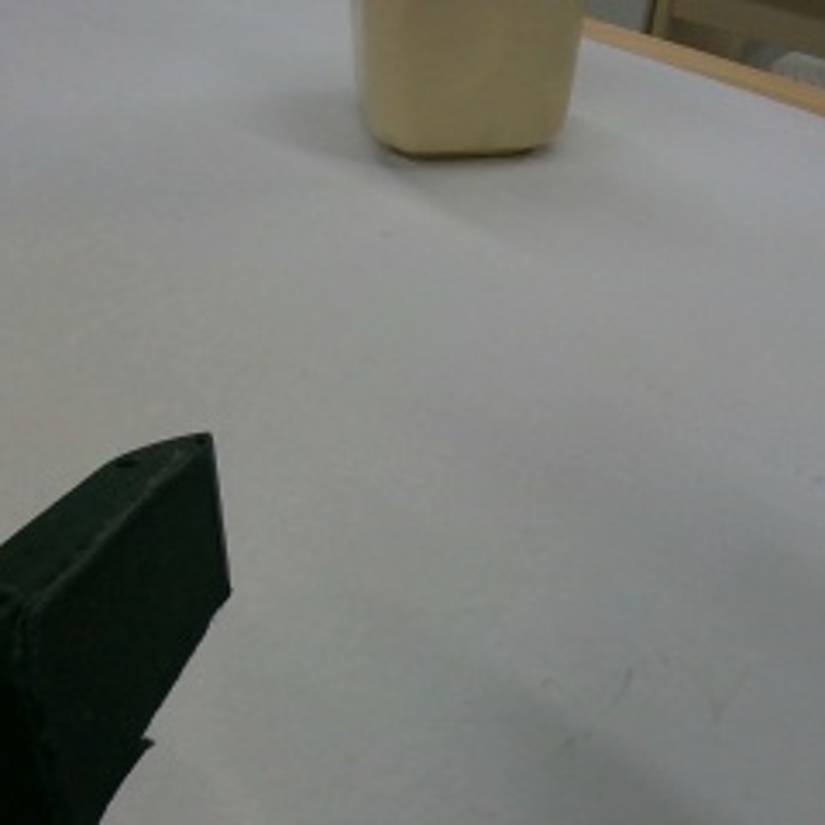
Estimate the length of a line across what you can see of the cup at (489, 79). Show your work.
True size ≈ 8.1 cm
Opposite edges: (359, 79), (572, 79)
Apparent size = 572 - 359 = 213 px
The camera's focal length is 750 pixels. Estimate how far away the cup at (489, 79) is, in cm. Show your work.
Distance from the camera = focal length × true size / apparent size = 750 × 8.1 / 213 = 28.5 cm
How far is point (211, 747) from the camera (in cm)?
13.7
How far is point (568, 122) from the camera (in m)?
0.332
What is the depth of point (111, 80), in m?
0.331
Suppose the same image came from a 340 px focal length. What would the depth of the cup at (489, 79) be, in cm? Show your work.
Distance from the camera = focal length × true size / apparent size = 340 × 8.1 / 213 = 12.9 cm
